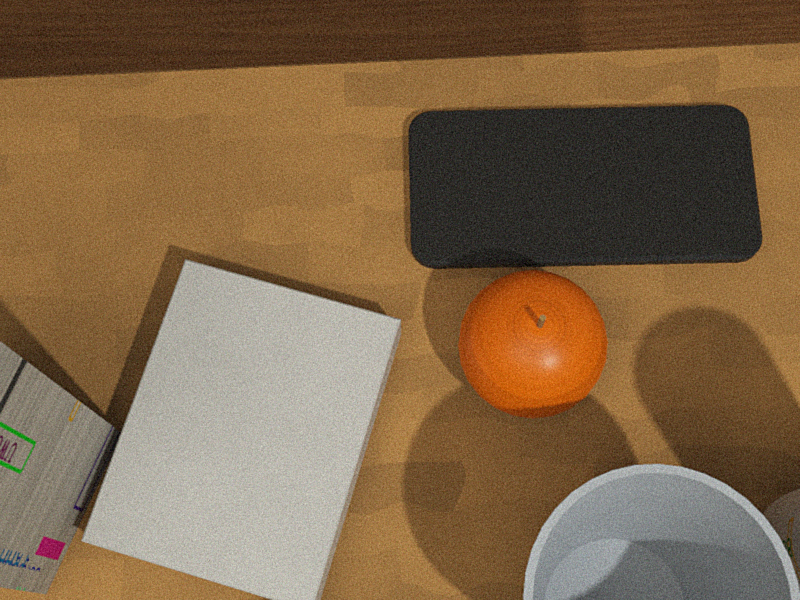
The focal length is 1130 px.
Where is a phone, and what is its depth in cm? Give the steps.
Pixel: (582, 187)
Edges: (410, 190), (755, 183)
Size in pixels = sqrt((755 - 410)**2 + (190 - 183)**2) = 345 px
Actual size ~ 15.4 cm
Distance = focal length * actual size / size in pixels = 1130 * 15.4 / 345 = 50.4 cm
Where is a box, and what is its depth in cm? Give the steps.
Pixel: (246, 434)
Edges: (198, 576), (286, 287)
Size in pixels = sqrt((286 - 198)**2 + (576 - 287)**2) = 302 px
Actual size ~ 12.2 cm
Distance = focal length * actual size / size in pixels = 1130 * 12.2 / 302 = 45.6 cm
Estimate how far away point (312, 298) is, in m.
0.47
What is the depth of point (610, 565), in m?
0.46
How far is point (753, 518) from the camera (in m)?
0.38
